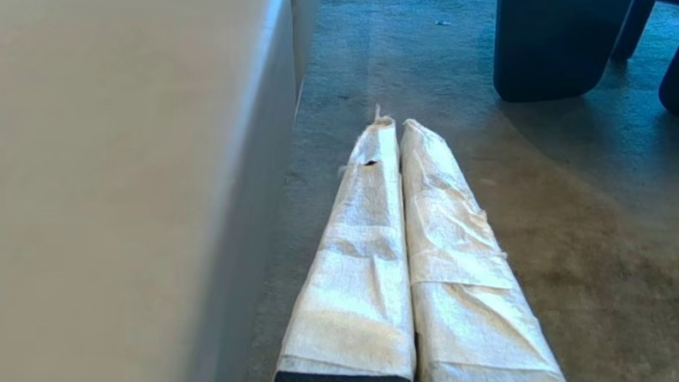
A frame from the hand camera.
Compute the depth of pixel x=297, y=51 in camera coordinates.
84.9 centimeters
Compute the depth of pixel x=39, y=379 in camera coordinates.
33.0 centimeters
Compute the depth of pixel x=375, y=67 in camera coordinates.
132.3 centimeters
